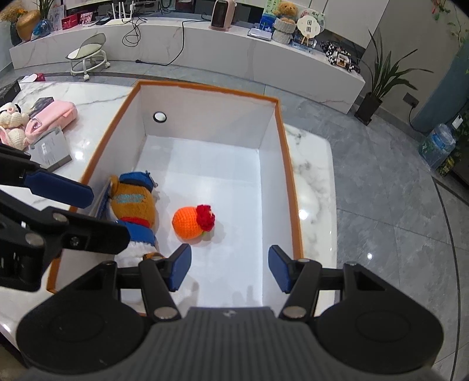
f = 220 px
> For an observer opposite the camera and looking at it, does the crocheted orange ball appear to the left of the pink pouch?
Yes
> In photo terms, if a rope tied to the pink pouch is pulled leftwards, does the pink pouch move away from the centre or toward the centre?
Away from the centre
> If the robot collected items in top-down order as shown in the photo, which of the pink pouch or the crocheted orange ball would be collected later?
The crocheted orange ball
